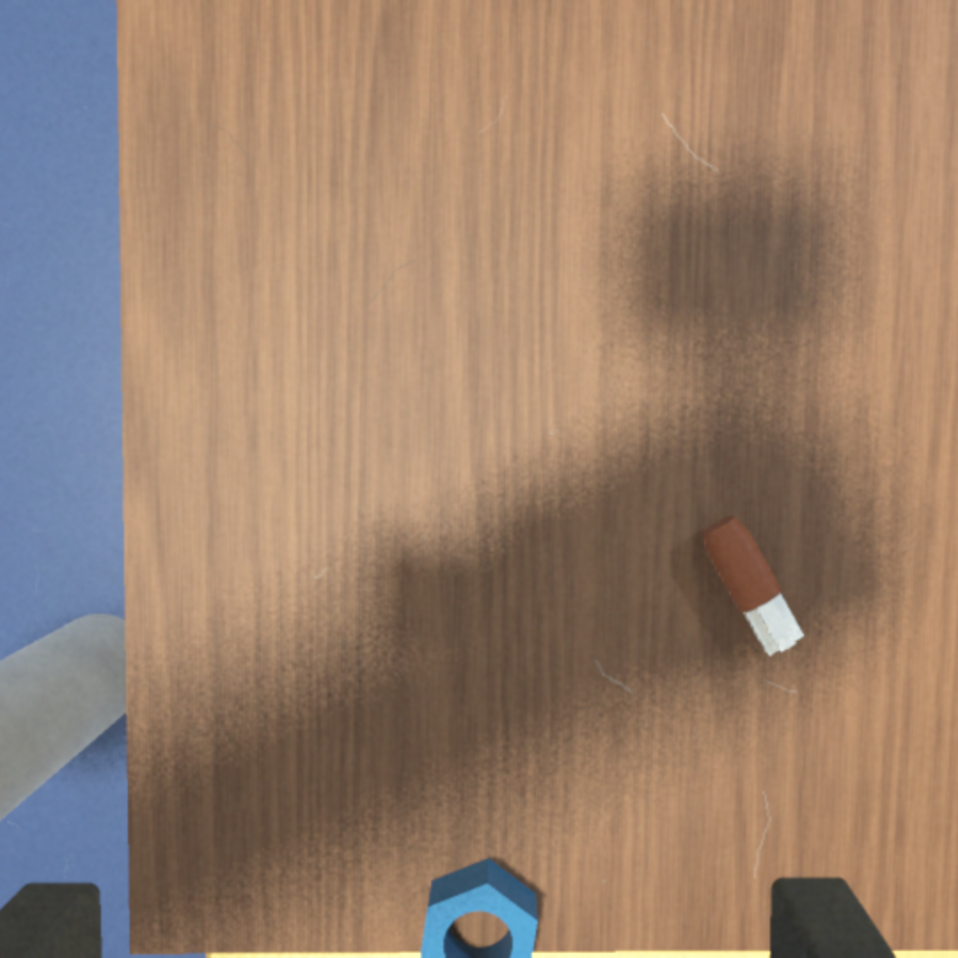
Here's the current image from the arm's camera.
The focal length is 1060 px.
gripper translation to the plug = Right by 3.0 inches, up by 0.6 inches and forward by 6.8 inches
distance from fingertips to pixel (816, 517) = 8.3 inches
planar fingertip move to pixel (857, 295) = Right by 4.3 inches and up by 3.9 inches
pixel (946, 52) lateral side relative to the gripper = Right
